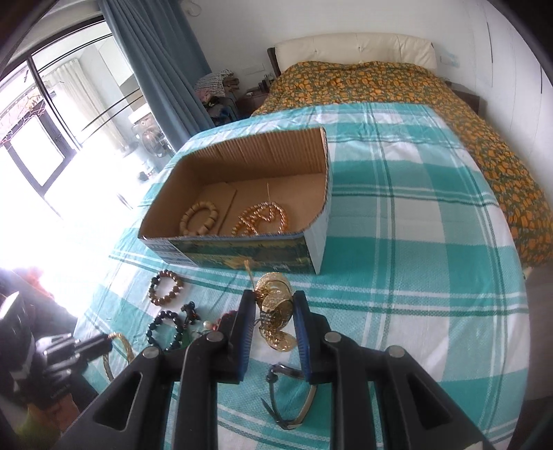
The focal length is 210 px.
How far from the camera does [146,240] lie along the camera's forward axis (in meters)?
0.286

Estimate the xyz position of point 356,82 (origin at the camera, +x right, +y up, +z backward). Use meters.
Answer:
(0.706, 1.321, -1.320)

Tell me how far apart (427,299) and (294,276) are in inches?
6.61

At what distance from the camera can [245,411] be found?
0.178 metres

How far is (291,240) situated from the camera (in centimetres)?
20.1

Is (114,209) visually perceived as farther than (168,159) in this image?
No

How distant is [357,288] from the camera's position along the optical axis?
227 millimetres

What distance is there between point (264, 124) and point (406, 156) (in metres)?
0.424

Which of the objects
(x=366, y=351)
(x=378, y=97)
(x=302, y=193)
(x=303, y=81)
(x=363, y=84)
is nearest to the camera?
(x=366, y=351)

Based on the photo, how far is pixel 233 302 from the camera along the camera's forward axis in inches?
10.53

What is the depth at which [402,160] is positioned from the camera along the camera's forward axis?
318mm

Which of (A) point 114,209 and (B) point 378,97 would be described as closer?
(B) point 378,97

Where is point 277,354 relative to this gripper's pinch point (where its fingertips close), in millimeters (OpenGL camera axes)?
(4, -90, -82)

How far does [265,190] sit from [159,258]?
241 millimetres

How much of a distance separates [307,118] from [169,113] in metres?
1.506

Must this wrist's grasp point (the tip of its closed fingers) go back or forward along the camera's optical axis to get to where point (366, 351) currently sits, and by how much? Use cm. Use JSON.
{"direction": "back", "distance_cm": 5.6}

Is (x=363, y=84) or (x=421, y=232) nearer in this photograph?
(x=421, y=232)

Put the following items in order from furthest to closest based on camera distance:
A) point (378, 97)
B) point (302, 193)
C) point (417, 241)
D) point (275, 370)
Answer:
point (378, 97) → point (302, 193) → point (417, 241) → point (275, 370)

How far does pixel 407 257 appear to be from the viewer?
224 mm

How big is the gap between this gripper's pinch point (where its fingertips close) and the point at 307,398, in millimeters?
132

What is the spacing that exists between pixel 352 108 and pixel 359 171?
0.320m

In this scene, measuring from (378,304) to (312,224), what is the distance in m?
0.119

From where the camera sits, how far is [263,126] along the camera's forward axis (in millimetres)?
566

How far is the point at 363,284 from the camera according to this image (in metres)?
0.227

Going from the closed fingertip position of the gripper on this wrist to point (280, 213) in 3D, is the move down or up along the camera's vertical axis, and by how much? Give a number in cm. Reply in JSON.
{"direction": "up", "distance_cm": 7.6}

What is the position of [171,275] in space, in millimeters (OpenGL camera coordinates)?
(-167, -60, -320)

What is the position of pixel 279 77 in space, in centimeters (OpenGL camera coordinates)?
(7.0, 161.8, -166.6)
